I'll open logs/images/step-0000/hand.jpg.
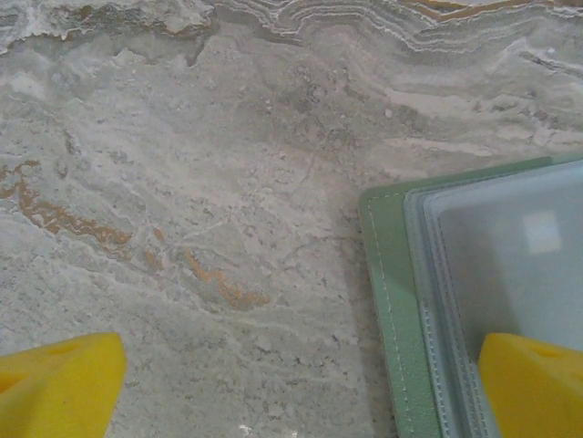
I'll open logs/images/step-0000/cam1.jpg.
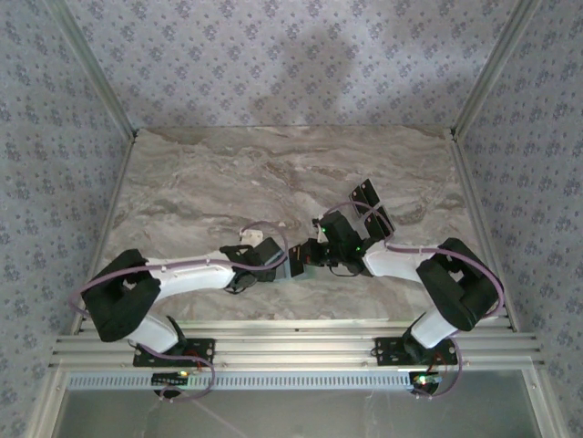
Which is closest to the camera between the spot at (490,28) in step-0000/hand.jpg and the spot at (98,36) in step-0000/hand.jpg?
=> The spot at (490,28) in step-0000/hand.jpg.
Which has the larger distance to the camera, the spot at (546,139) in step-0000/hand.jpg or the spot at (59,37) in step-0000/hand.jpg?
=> The spot at (59,37) in step-0000/hand.jpg.
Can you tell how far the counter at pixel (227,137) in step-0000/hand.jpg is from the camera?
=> About 12.5 cm.
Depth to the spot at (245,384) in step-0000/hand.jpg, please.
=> About 11.6 cm.
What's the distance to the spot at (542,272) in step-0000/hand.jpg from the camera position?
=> About 9.8 cm.
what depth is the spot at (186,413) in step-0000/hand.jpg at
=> About 11.8 cm.
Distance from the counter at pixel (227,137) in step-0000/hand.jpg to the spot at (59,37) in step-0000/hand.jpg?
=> About 8.3 cm.
